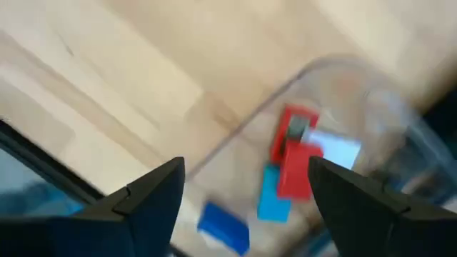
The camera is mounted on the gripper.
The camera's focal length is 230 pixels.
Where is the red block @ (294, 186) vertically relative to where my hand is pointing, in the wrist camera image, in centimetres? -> 8.5 cm down.
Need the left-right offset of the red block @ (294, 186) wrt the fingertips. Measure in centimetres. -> 5.8 cm to the right.
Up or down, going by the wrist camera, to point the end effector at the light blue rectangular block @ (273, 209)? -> Down.
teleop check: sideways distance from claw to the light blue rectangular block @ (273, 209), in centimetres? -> 4.2 cm to the right.
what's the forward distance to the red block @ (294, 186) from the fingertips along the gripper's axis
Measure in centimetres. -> 10.4 cm.
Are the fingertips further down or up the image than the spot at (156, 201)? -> Up.
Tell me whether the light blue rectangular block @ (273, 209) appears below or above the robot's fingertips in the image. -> Below.
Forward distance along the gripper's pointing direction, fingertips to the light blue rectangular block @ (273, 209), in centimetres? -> 11.9 cm.
